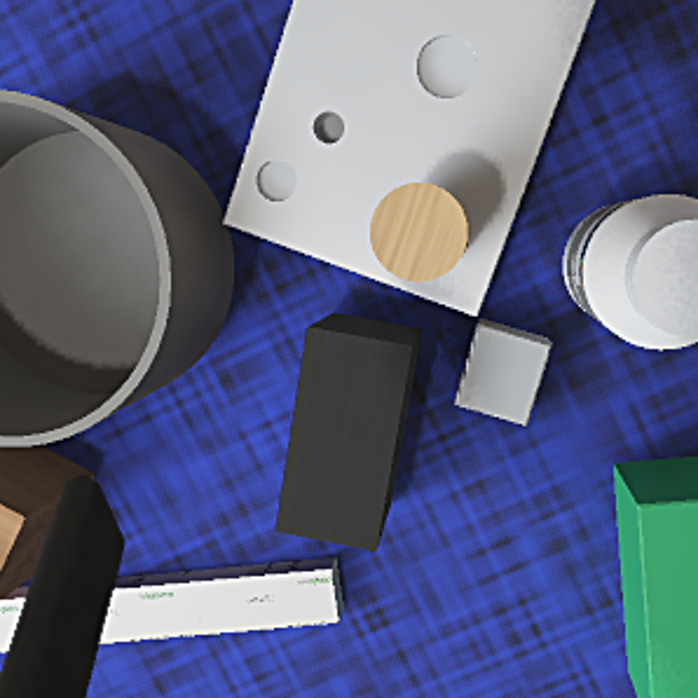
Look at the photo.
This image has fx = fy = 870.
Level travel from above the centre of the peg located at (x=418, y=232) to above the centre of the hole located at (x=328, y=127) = 0.048 m
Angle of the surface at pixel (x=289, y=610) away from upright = 90 deg
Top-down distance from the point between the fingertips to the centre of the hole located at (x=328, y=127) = 0.082 m
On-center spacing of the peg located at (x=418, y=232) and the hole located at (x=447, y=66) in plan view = 0.052 m
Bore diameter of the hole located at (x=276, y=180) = 0.014 m
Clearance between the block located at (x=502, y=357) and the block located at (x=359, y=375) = 0.017 m
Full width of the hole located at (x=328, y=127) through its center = 0.010 m
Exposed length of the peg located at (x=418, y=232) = 0.064 m
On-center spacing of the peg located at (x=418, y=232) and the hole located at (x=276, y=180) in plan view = 0.054 m
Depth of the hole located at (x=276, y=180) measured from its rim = 0.004 m
